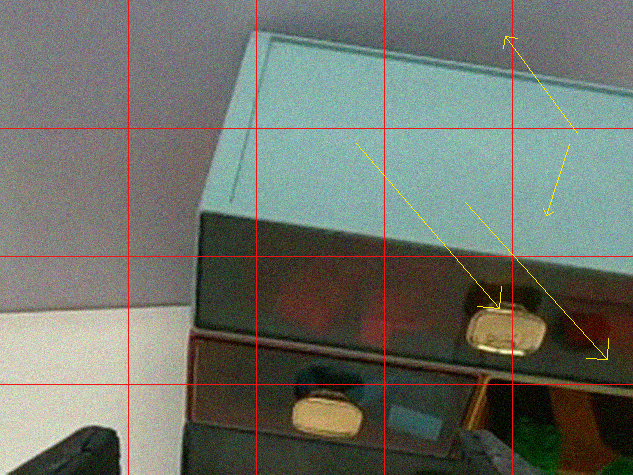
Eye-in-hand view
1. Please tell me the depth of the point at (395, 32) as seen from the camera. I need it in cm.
Roughly 65.3 centimetres from the viewpoint.
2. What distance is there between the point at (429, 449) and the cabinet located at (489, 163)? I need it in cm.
I get 17.2 centimetres.
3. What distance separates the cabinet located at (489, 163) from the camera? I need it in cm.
It's 52.4 centimetres away.
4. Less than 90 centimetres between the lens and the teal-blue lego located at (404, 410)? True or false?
True.
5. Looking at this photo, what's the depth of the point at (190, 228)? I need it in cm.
I'd estimate 70.3 centimetres.
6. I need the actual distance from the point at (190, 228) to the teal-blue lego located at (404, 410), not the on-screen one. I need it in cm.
They're about 27.1 centimetres apart.
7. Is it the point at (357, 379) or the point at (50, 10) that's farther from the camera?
Probably the point at (50, 10).
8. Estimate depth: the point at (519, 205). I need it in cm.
Roughly 48.7 centimetres.
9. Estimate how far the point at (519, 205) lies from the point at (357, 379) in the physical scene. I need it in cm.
Straight line: 13.0 centimetres.
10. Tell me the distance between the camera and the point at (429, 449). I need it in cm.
About 51.9 centimetres.
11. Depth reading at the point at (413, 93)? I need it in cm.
Maybe 58.7 centimetres.
